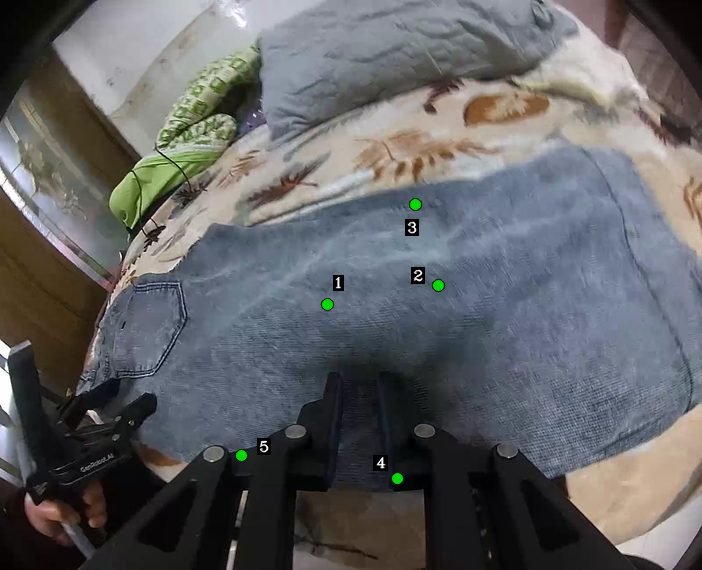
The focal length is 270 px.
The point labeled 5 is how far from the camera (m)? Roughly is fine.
0.07
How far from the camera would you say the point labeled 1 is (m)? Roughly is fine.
0.14
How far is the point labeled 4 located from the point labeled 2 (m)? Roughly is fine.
0.08
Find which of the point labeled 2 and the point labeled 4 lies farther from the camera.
point labeled 2
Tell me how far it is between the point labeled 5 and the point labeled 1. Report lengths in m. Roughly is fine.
0.09
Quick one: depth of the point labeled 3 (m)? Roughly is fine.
0.17
